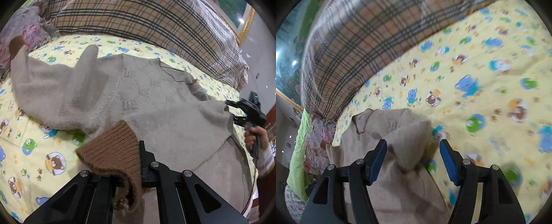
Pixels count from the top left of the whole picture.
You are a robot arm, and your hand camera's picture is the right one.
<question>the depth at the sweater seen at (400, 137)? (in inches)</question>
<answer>5.3 in from the camera.</answer>
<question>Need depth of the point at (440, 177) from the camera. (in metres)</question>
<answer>0.125 m.</answer>
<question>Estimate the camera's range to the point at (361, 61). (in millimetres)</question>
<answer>286 mm or so.</answer>
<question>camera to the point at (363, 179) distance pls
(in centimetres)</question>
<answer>It's roughly 6.0 cm from the lens.</answer>
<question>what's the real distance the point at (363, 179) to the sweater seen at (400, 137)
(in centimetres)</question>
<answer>7.9 cm</answer>
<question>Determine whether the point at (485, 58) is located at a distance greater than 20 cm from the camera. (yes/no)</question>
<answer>No</answer>
